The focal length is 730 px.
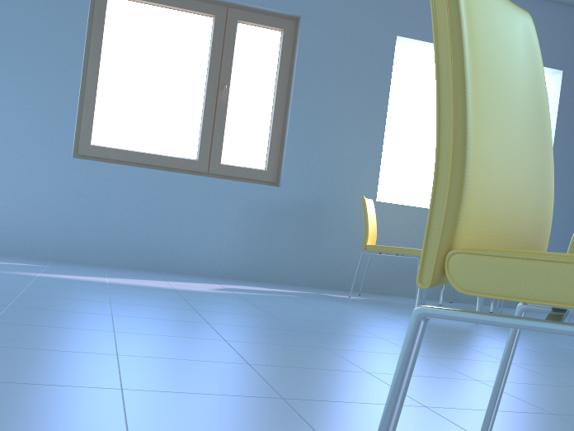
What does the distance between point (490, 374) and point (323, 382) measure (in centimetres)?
73

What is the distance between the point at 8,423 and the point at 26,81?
417cm

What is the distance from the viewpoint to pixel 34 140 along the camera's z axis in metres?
4.99

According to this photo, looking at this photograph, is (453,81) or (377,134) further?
(377,134)

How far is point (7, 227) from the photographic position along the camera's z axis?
494 centimetres

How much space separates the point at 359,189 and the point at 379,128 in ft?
1.61

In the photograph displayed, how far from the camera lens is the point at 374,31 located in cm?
559

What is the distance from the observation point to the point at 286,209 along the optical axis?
5422mm

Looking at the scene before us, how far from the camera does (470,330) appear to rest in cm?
365

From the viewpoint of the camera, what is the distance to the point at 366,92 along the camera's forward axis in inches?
220

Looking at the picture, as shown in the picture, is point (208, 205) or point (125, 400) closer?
point (125, 400)

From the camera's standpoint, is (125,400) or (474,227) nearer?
(474,227)

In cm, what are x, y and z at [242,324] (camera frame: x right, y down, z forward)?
(-17, 42, 282)

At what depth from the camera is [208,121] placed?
17.5ft

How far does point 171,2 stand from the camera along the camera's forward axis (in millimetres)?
5266

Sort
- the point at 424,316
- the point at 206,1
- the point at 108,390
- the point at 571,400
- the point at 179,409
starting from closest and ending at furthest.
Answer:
the point at 424,316 < the point at 179,409 < the point at 108,390 < the point at 571,400 < the point at 206,1

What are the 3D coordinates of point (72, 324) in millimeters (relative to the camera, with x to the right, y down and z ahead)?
(-680, 348, 2329)

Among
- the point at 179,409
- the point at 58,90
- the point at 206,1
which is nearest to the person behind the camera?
the point at 179,409

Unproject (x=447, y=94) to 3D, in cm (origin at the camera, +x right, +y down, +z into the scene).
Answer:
(15, -11, 67)

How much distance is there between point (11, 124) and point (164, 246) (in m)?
1.29

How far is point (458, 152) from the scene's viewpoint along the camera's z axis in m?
0.66

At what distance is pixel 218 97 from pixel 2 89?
4.76 ft

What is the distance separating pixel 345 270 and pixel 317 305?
1.55 meters
